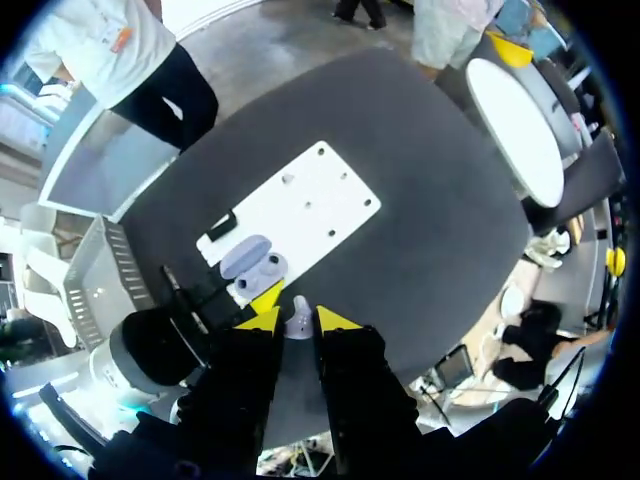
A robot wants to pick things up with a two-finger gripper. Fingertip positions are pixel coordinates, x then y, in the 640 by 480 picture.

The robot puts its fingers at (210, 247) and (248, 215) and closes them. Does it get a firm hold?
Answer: Yes

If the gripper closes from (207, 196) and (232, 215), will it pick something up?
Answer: No

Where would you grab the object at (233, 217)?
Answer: [[220, 219], [232, 237]]

